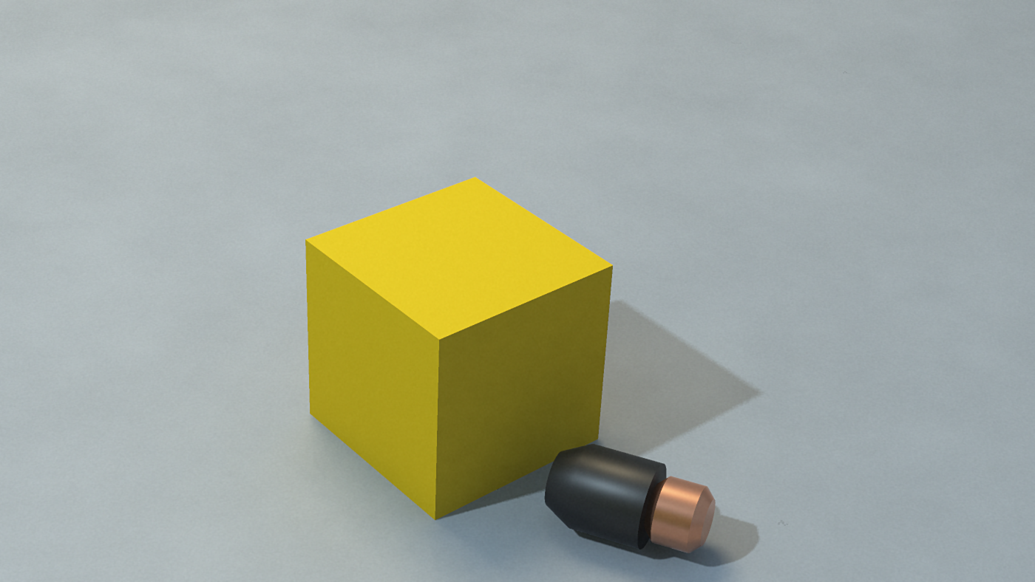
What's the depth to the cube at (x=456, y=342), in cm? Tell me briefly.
Somewhere near 41 centimetres.
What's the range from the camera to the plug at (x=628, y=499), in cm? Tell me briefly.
That's 42 centimetres.
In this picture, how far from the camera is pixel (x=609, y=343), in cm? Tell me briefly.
It's 50 centimetres away.
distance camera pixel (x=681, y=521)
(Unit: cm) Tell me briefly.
Depth: 42 centimetres.
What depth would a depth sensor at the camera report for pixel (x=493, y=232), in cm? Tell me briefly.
The camera is 45 centimetres from pixel (x=493, y=232).
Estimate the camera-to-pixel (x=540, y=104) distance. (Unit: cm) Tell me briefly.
About 63 centimetres.
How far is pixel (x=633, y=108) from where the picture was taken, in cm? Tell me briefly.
63 centimetres or so.
